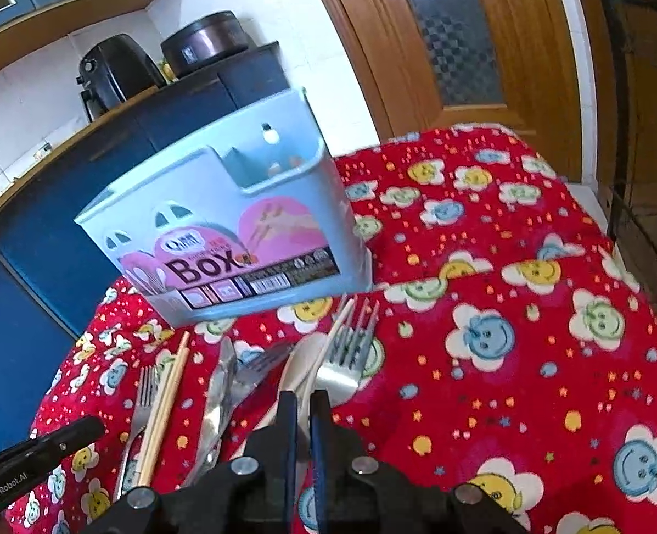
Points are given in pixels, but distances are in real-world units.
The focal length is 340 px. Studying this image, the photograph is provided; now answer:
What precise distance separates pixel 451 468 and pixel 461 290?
101 mm

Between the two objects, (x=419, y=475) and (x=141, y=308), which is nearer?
(x=419, y=475)

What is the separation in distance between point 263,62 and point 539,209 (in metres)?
1.25

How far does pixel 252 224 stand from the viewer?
0.650 ft

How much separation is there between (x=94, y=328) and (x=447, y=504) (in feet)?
1.46

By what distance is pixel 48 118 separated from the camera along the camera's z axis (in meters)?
0.81

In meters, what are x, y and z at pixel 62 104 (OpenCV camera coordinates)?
(-0.955, -0.664, 0.856)

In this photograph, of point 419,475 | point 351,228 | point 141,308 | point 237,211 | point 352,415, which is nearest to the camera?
point 419,475

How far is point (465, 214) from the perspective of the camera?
264 millimetres

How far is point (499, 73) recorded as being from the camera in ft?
3.22

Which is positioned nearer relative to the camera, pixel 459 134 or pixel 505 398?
pixel 505 398

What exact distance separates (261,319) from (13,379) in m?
0.61

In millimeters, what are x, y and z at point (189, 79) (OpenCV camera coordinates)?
(-392, -573, 831)

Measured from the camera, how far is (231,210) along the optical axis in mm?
191

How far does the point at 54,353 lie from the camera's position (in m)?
0.51

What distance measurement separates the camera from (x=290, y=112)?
20.8 cm

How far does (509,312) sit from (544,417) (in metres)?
0.06

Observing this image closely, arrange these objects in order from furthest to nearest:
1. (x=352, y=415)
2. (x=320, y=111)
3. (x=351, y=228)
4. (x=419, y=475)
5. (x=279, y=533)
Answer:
(x=320, y=111)
(x=351, y=228)
(x=352, y=415)
(x=419, y=475)
(x=279, y=533)

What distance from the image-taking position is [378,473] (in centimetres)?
6.5

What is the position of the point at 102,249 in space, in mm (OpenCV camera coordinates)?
(-177, -20, 225)

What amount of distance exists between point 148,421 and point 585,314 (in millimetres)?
289

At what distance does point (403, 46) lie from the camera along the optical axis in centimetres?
104.9

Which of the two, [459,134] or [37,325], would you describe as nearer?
[459,134]
